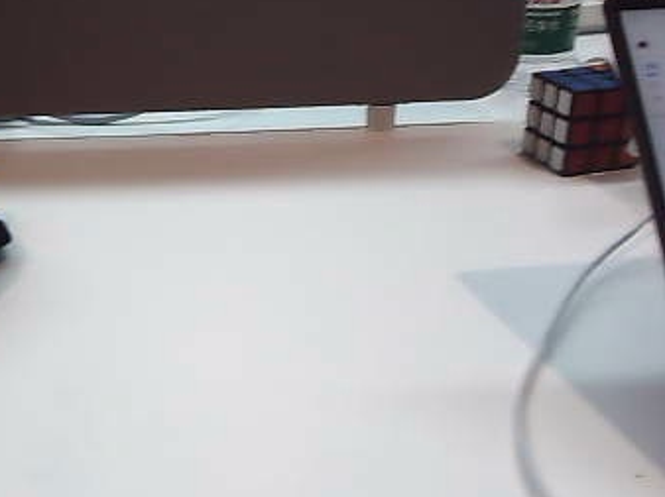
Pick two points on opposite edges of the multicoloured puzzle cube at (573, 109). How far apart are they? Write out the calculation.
True size ≈ 7.2 cm
Opposite edges: (568, 69), (582, 172)
Apparent size = √((582 − 568)² + (172 − 69)²) = 104 px
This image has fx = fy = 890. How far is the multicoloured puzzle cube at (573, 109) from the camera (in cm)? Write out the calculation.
Depth = focal length × true size / apparent size = 890 × 7.2 / 104 = 61.6 cm
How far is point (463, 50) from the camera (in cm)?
69.4
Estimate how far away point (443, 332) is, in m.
0.453
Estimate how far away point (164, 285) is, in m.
0.510
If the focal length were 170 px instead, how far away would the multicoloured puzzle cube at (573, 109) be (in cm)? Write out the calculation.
Depth = focal length × true size / apparent size = 170 × 7.2 / 104 = 11.8 cm
